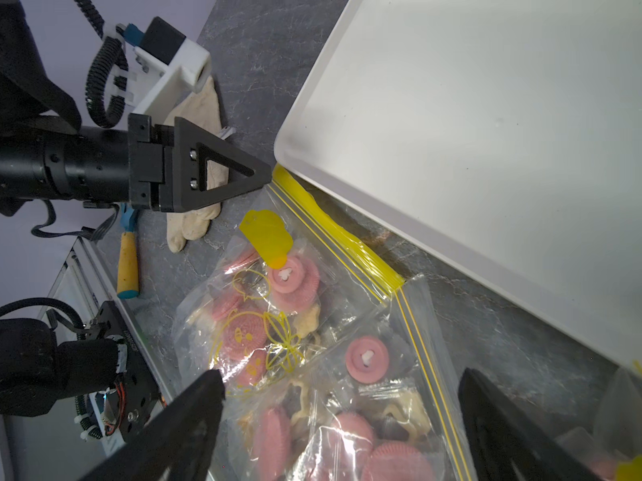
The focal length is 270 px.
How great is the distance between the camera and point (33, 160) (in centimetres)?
18.6

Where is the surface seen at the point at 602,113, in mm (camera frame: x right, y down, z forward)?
(190, -80, 166)

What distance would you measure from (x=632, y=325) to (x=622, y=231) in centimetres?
5.1

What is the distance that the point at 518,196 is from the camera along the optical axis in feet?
0.605

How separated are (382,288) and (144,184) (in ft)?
0.625

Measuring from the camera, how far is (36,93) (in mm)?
171

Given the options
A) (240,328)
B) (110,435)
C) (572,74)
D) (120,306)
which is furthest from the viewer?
(120,306)

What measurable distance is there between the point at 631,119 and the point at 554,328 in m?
0.135

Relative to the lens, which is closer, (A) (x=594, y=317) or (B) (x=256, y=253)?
(A) (x=594, y=317)

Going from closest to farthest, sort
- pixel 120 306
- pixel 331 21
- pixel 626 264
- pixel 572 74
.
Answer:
pixel 626 264 < pixel 572 74 < pixel 331 21 < pixel 120 306

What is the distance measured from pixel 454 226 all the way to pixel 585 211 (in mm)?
79

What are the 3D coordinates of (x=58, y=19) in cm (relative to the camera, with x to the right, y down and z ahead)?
(-39.3, -31.1, 42.5)

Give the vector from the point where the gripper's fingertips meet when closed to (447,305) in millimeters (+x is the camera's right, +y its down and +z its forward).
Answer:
(90, -3, 105)

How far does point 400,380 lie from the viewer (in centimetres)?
18.8

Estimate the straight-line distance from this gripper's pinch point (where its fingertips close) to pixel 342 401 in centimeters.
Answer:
12.0

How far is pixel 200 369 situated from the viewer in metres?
0.293

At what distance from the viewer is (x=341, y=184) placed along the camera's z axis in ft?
0.882

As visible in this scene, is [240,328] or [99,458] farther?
[99,458]

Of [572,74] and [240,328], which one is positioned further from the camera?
[240,328]

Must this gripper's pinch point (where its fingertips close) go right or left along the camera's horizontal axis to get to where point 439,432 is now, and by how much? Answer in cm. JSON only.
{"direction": "right", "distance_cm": 6.6}

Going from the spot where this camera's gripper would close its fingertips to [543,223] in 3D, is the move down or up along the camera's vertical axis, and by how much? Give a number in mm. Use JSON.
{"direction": "up", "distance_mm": 59}

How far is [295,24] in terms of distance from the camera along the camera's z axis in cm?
36.7

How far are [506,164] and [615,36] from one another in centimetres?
10.5

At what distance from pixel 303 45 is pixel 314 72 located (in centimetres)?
8.7

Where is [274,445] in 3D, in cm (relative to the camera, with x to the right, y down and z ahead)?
(-3.5, 14.9, 21.7)

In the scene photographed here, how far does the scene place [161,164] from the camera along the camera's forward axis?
19.5 centimetres

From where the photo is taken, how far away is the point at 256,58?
1.303 feet
